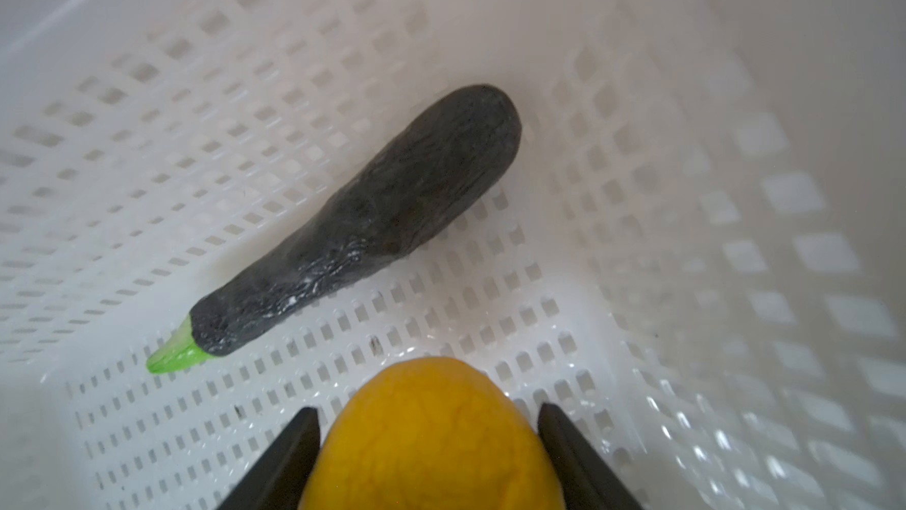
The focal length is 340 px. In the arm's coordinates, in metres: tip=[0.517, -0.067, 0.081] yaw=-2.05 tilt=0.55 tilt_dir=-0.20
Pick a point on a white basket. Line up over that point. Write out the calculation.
White basket: at (168, 82)
Spot straight below the gripper: (424, 425)
Gap right in the picture ≈ -0.056 m
Gap up in the picture ≈ 0.082 m
Picture right, in the arm's axes = (cos(yaw), sin(yaw)) = (cos(-2.05), sin(-2.05)) = (-0.461, -0.887)
Picture up, in the arm's axes = (-sin(yaw), cos(yaw)) = (0.887, -0.461)
Move = gap right × picture right + gap up × picture up = -0.056 × (-0.461, -0.887) + 0.082 × (0.887, -0.461) = (0.099, 0.012) m
Goal = tip + move = (0.517, -0.067) + (0.099, 0.012) = (0.616, -0.055) m
Distance to move = √(0.099² + 0.012²) = 0.100 m
Already lined up (within 0.02 m)? 0.100 ≥ 0.02, so no
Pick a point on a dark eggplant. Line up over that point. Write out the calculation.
Dark eggplant: at (444, 161)
Spot straight below the gripper: (424, 425)
Gap right in the picture ≈ 0.005 m
Gap up in the picture ≈ 0.073 m
Picture right, in the arm's axes = (cos(yaw), sin(yaw)) = (cos(-2.05), sin(-2.05)) = (-0.461, -0.887)
Picture up, in the arm's axes = (-sin(yaw), cos(yaw)) = (0.887, -0.461)
Move = gap right × picture right + gap up × picture up = 0.005 × (-0.461, -0.887) + 0.073 × (0.887, -0.461) = (0.062, -0.038) m
Goal = tip + move = (0.517, -0.067) + (0.062, -0.038) = (0.579, -0.105) m
Distance to move = √(0.062² + (-0.038)²) = 0.073 m
Already lined up (within 0.02 m)? 0.073 ≥ 0.02, so no
